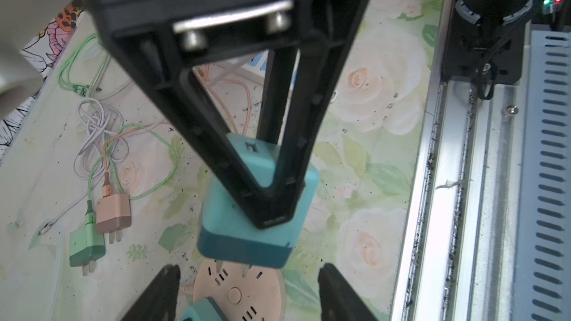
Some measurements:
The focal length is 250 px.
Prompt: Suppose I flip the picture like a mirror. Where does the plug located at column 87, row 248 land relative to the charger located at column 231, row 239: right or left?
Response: right

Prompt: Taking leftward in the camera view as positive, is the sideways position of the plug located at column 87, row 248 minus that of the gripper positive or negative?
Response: positive

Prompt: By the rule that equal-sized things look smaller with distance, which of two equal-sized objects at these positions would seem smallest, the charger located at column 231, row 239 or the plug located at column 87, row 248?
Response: the plug

